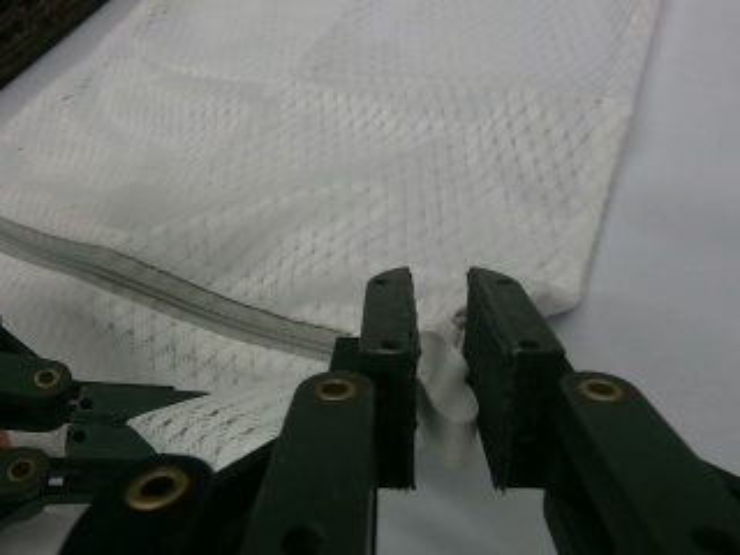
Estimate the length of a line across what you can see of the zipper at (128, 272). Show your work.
Physical size ≈ 1.3 cm
Opposite edges: (121, 294), (133, 259)
Size in pixels = √((133 - 121)² + (294 - 259)²) = 37 px
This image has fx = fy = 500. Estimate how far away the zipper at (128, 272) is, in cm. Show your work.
Depth = focal length · physical size / size in pixels = 500 · 1.3 / 37 = 17.6 cm
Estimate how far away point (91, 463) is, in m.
0.090
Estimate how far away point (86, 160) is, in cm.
23.1
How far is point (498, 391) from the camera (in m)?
0.079
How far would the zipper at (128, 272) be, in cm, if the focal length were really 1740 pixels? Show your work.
Depth = focal length · physical size / size in pixels = 1740 · 1.3 / 37 = 61.1 cm
